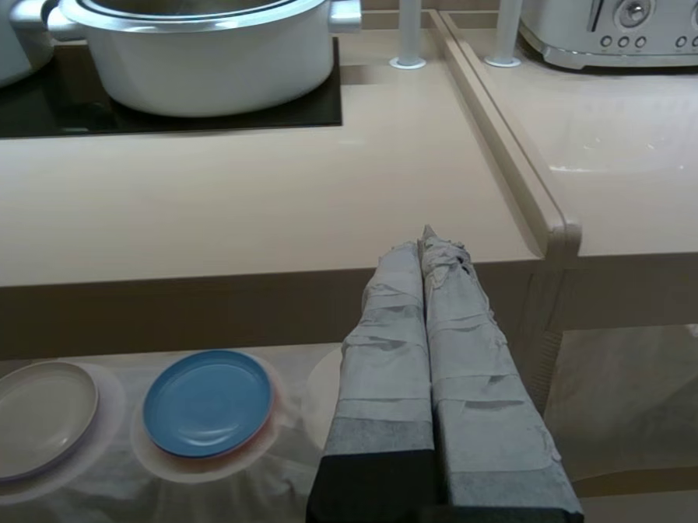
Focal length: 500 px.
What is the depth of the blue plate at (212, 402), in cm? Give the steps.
Actual size ≈ 19.2 cm
Opposite edges: (144, 422), (271, 386)
Size in pixels = √((271 - 144)² + (422 - 386)²) = 132 px
Distance from the camera = focal length × actual size / size in pixels = 500 × 19.2 / 132 = 72.7 cm
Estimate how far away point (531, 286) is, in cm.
43.1
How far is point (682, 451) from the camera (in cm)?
78.3
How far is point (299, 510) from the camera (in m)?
0.73
